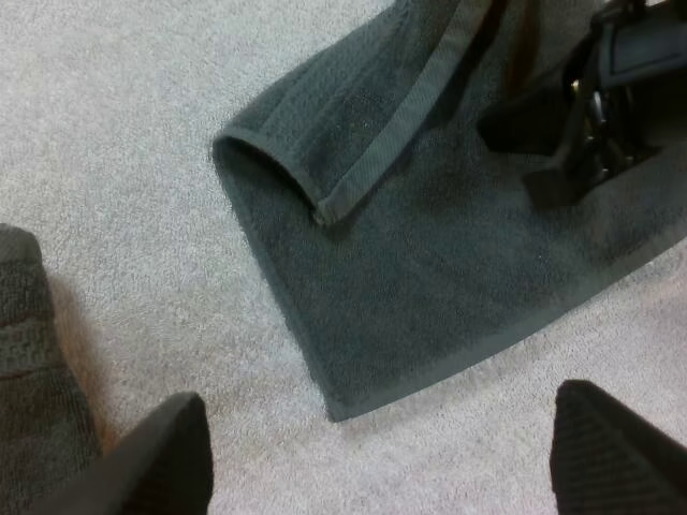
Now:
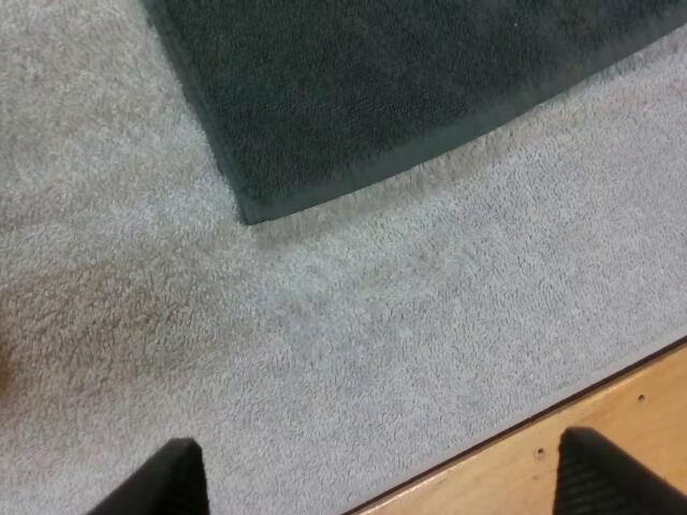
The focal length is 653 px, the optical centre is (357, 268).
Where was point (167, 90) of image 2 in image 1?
[275, 323]
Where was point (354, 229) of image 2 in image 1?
[420, 419]
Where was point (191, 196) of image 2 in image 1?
[291, 400]
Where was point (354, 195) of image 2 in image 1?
[419, 393]
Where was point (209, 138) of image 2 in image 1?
[305, 356]
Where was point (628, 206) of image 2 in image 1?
[659, 390]
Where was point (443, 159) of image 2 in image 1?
[490, 359]
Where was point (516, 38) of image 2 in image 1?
[540, 261]
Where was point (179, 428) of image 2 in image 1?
out of view
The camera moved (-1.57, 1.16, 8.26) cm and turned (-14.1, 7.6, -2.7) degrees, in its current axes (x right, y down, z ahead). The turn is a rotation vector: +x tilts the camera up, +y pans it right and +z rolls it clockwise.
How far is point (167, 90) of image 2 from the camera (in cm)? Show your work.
Match in image 1: (275, 323)
Lens distortion: small
Corrected for the turn = (275, 323) rotated by (14.1, -7.6, 2.7) degrees = (184, 154)
Parallax in y = 154 − 90 = 64 px
Pixels from centre = 154 − 268 = -114 px
Depth = (focal length × move down − pixels from centre × move ahead) / parallax = (653 × 1.16 − (-114) × 8.26) / 64 = (757.48 − (-941.64)) / 64 = 1699.12 / 64 = 26.5 cm
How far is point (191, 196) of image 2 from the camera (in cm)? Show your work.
Match in image 1: (291, 400)
Lens distortion: small
Corrected for the turn = (291, 400) rotated by (14.1, -7.6, 2.7) degrees = (201, 233)
Parallax in y = 233 − 196 = 37 px
Pixels from centre = 233 − 268 = -35 px
Depth = (focal length × move down − pixels from centre × move ahead) / parallax = (653 × 1.16 − (-35) × 8.26) / 37 = (757.48 − (-289.1)) / 37 = 1046.58 / 37 = 28.3 cm
